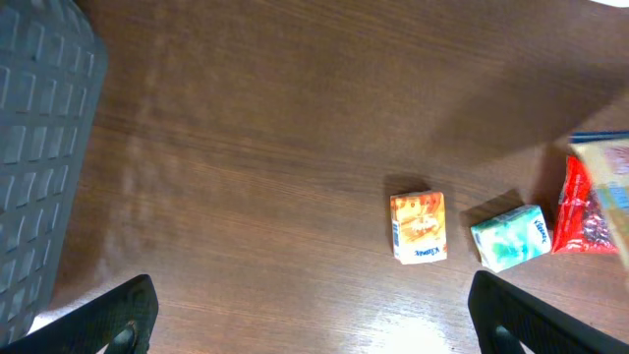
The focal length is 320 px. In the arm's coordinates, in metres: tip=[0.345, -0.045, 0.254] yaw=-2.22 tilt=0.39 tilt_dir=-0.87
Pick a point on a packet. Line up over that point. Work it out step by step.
Packet: at (418, 207)
Going straight down, the gripper lands at: (294, 188)
Error right in the picture ≈ 0.134 m
Error up in the picture ≈ -0.019 m
Picture right, in the arm's axes = (cos(yaw), sin(yaw)) = (cos(-2.22), sin(-2.22)) = (-0.605, -0.797)
Picture up, in the arm's axes = (-sin(yaw), cos(yaw)) = (0.797, -0.605)
Move = error right × picture right + error up × picture up = 0.134 × (-0.605, -0.797) + (-0.019) × (0.797, -0.605) = (-0.096, -0.095) m
Target = tip + move = (0.345, -0.045) + (-0.096, -0.095) = (0.249, -0.140) m
Distance to move = √((-0.096)² + (-0.095)²) = 0.135 m
Lined up already (within 0.02 m)? 0.135 ≥ 0.02, so no
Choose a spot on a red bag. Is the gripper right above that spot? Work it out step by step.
Red bag: at (582, 231)
Going straight down, the gripper lands at: (294, 188)
Error right in the picture ≈ 0.323 m
Error up in the picture ≈ -0.046 m
Picture right, in the arm's axes = (cos(yaw), sin(yaw)) = (cos(-2.22), sin(-2.22)) = (-0.605, -0.797)
Picture up, in the arm's axes = (-sin(yaw), cos(yaw)) = (0.797, -0.605)
Move = error right × picture right + error up × picture up = 0.323 × (-0.605, -0.797) + (-0.046) × (0.797, -0.605) = (-0.232, -0.230) m
Target = tip + move = (0.345, -0.045) + (-0.232, -0.230) = (0.113, -0.275) m
Distance to move = √((-0.232)² + (-0.230)²) = 0.327 m
Lined up (within 0.02 m)? 0.327 ≥ 0.02, so no
